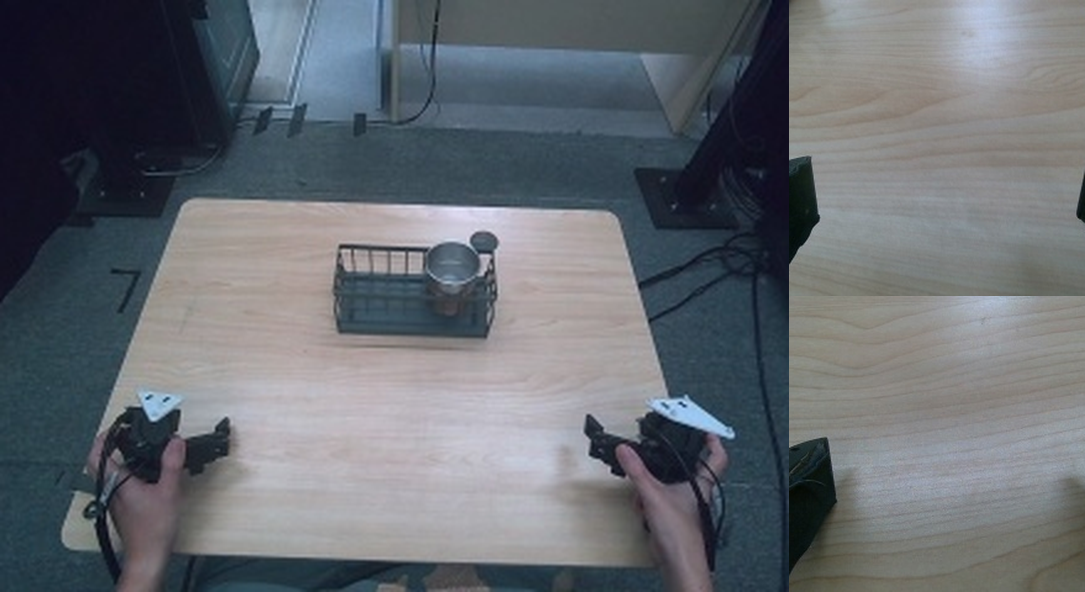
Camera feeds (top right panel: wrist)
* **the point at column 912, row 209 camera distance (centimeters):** 13.5
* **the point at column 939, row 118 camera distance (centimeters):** 16.5
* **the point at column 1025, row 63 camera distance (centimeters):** 18.8
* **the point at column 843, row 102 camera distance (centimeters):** 17.6
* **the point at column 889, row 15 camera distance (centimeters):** 22.8
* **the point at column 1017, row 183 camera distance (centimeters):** 14.1
